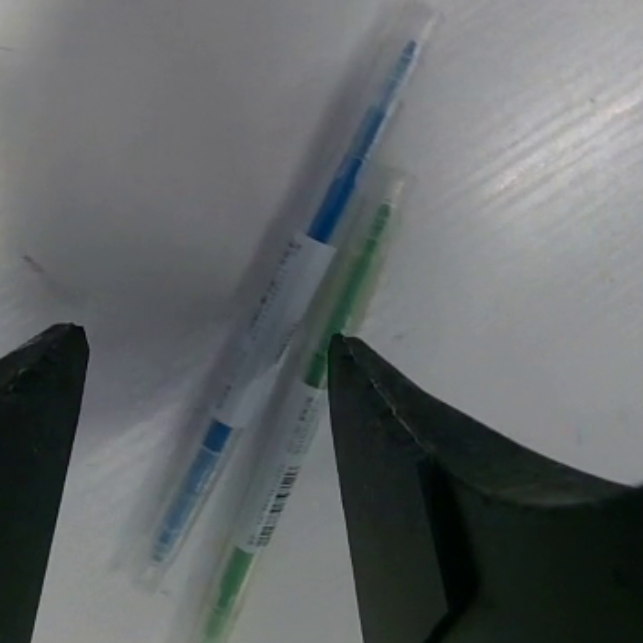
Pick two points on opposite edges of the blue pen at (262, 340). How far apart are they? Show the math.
Real span: about 15.4 cm
Edges: (153, 575), (419, 4)
Span in the image = sqrt((419 - 153)^2 + (575 - 4)^2) = 630 px
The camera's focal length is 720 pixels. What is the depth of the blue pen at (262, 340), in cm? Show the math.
Depth = focal length * real span / span in the image = 720 * 15.4 / 630 = 17.6 cm
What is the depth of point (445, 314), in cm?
17.5
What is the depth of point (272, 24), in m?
0.147
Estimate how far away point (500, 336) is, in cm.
18.0
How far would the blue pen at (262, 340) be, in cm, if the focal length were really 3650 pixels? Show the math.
Depth = focal length * real span / span in the image = 3650 * 15.4 / 630 = 89.2 cm
